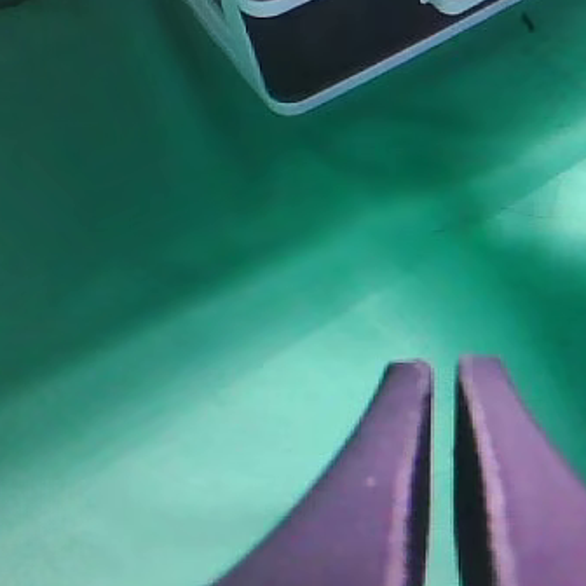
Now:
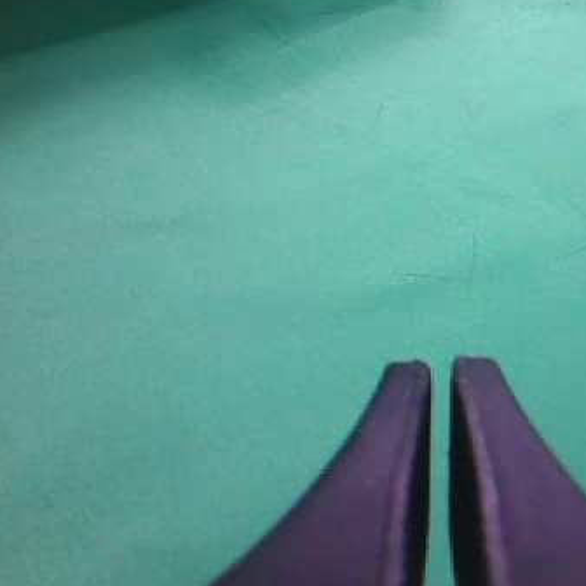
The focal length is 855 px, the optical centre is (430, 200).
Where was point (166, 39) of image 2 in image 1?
[303, 260]
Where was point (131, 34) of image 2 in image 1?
[273, 252]
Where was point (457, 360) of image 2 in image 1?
on the gripper
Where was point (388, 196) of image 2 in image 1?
hidden
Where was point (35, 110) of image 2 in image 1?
[198, 359]
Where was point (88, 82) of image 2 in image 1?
[238, 322]
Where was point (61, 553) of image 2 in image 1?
out of view
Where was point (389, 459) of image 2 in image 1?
on the gripper
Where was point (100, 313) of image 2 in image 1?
out of view
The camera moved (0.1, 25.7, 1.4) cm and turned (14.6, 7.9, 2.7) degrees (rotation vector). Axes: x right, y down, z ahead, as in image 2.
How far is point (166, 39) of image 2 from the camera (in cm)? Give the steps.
Match in image 1: (303, 260)
Lens distortion: small
Without the rotation = (303, 260) rotated by (-14.6, -7.9, -2.7) degrees = (177, 504)
Shift in y = 504 - 39 = 465 px
Pixels from centre = 504 - 200 = 304 px
Depth = (focal length * move down - pixels from centre * move ahead) / shift = (855 * 25.7 - 304 * 1.4) / 465 = (21973.5 - 425.6) / 465 = 21547.9 / 465 = 46.3 cm
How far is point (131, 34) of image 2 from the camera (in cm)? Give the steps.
Match in image 1: (273, 252)
Lens distortion: small
Without the rotation = (273, 252) rotated by (-14.6, -7.9, -2.7) degrees = (143, 497)
Shift in y = 497 - 34 = 463 px
Pixels from centre = 497 - 200 = 297 px
Depth = (focal length * move down - pixels from centre * move ahead) / shift = (855 * 25.7 - 297 * 1.4) / 463 = (21973.5 - 415.8) / 463 = 21557.7 / 463 = 46.6 cm
